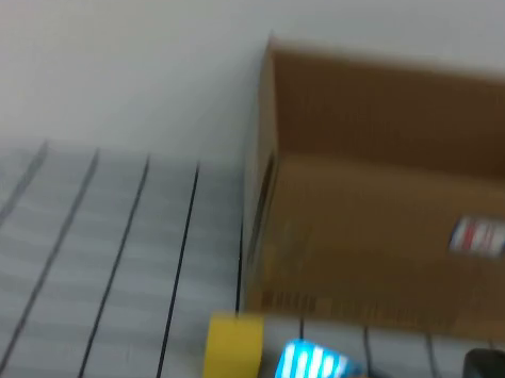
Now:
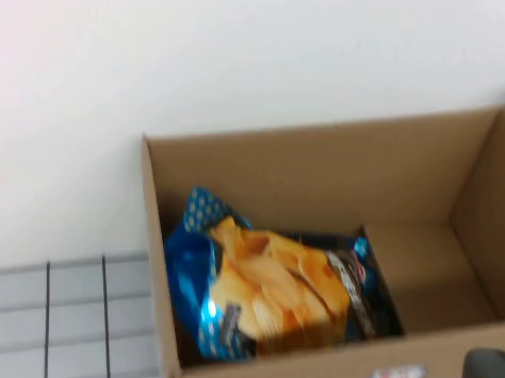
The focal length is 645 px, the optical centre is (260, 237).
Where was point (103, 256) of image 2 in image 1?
[198, 165]
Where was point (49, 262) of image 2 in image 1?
[153, 158]
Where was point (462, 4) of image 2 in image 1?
out of view
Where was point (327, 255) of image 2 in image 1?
hidden
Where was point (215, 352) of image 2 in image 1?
hidden
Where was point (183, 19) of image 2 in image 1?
out of view
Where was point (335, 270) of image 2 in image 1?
hidden
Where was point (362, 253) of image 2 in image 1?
hidden
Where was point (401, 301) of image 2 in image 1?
hidden
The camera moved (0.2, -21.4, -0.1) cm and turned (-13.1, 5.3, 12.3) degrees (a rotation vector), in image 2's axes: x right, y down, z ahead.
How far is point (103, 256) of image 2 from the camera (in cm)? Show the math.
Match in image 1: (198, 165)
Lens distortion: small
Without the rotation = (198, 165) rotated by (13.1, -5.3, -12.3) degrees = (101, 31)
Shift in y = 31 − 256 = -225 px
Pixels from centre = 31 − 237 = -206 px
Depth = (focal length × move down − pixels from centre × move ahead) ÷ shift = (645 × (-21.4) − (-206) × (-0.1)) ÷ (-225) = (-13803 − 20.6) ÷ (-225) = -13823.6 ÷ (-225) = 61.4 cm
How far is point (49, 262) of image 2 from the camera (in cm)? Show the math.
Match in image 1: (153, 158)
Lens distortion: small
Without the rotation = (153, 158) rotated by (13.1, -5.3, -12.3) degrees = (51, 33)
Shift in y = 33 − 262 = -229 px
Pixels from centre = 33 − 237 = -204 px
Depth = (focal length × move down − pixels from centre × move ahead) ÷ shift = (645 × (-21.4) − (-204) × (-0.1)) ÷ (-229) = (-13803 − 20.4) ÷ (-229) = -13823.4 ÷ (-229) = 60.4 cm
